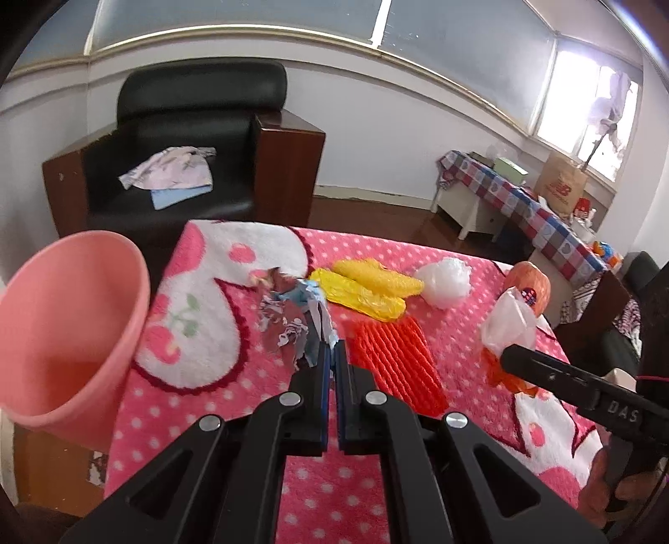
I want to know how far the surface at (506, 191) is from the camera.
Close to 117.7 cm.
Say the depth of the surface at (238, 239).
It's about 27.7 cm away.
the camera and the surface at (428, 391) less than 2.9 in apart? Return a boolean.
False
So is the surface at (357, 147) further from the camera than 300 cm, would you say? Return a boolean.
False
